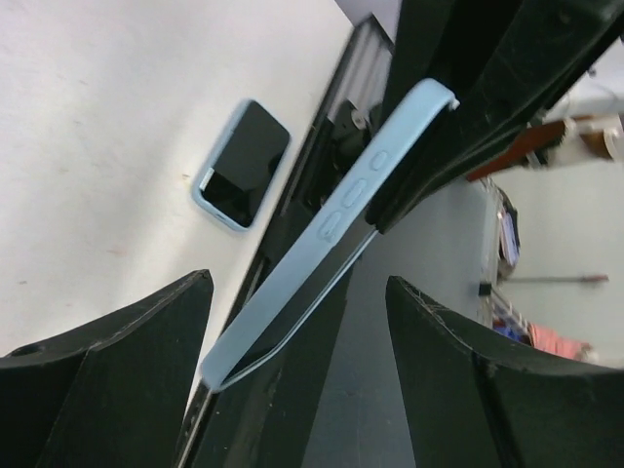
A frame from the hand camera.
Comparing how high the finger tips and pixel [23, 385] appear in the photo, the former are higher.
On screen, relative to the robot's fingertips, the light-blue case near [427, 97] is higher.
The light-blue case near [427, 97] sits 82 mm from the gripper's fingertips.
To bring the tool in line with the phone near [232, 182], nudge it left.
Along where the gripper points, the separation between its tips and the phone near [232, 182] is 221 mm.
